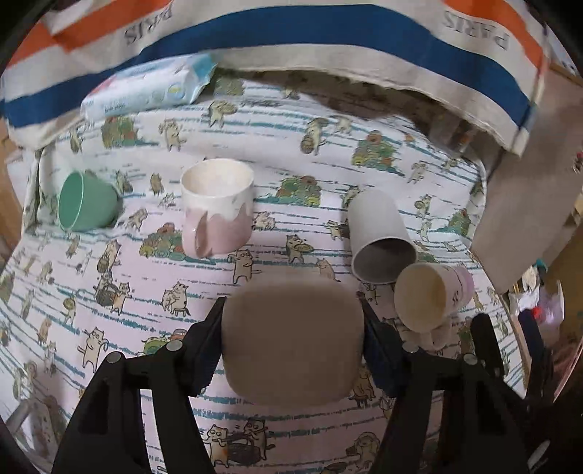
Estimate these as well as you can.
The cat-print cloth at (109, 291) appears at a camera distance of 0.20 m.
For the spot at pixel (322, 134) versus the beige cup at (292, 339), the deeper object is the spot at pixel (322, 134).
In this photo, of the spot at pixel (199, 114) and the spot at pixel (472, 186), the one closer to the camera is the spot at pixel (199, 114).
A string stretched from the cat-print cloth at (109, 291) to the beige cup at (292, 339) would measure 0.24 m.
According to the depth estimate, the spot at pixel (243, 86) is 0.29 m from the camera.
